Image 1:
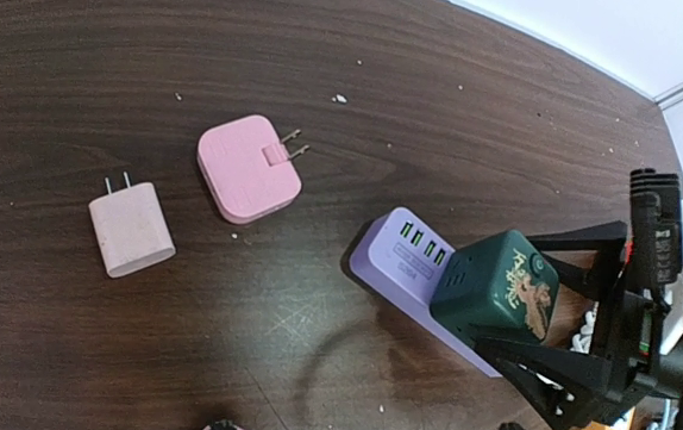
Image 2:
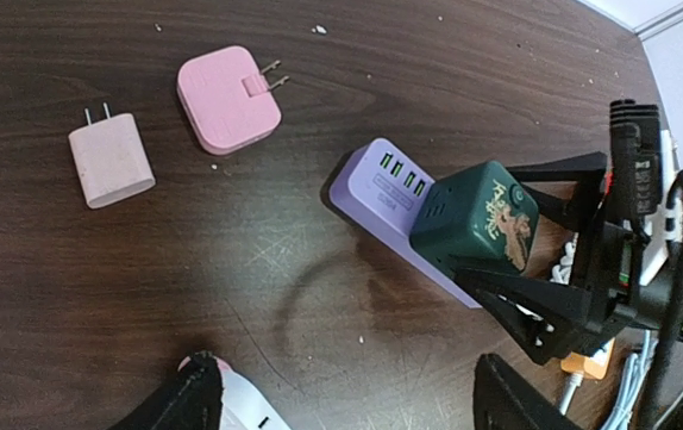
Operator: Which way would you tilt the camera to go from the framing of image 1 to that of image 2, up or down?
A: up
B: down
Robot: B
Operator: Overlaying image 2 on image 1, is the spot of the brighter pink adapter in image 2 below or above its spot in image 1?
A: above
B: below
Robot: A
